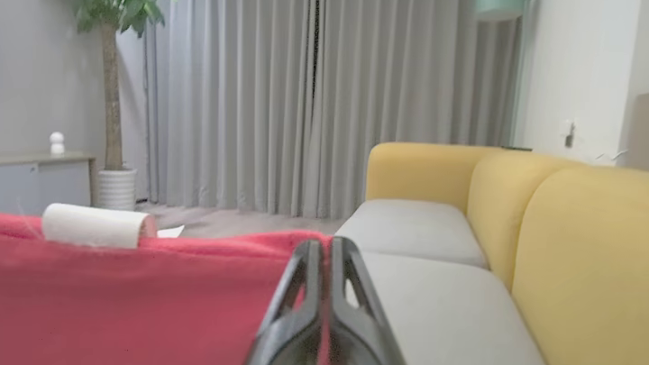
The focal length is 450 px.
the spot at pixel [507, 190] further from lens than the spot at pixel [521, 31]
True or false?
False.
distance camera the spot at pixel [437, 346]
Use m.
0.76 metres.
Which of the spot at pixel [496, 304] and the spot at pixel [66, 33] is at the greater distance from the camera?
The spot at pixel [66, 33].
What distance separates the spot at pixel [214, 74] from the camera? Use m.
3.77 metres.
Determine the distance from the spot at pixel [437, 346] to the spot at pixel [496, 304]. Use m.
0.31 metres.
